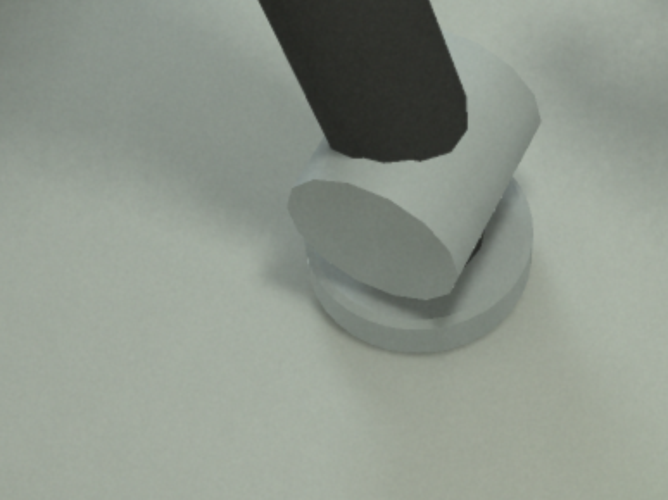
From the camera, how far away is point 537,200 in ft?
3.273

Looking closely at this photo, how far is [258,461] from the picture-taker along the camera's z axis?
92.4cm

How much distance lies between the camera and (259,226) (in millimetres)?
1000

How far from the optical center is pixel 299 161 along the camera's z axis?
102.2cm

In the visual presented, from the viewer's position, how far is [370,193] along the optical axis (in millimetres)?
838

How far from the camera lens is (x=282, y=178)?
1017 millimetres

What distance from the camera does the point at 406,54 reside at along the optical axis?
799 millimetres

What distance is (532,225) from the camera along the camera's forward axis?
953mm
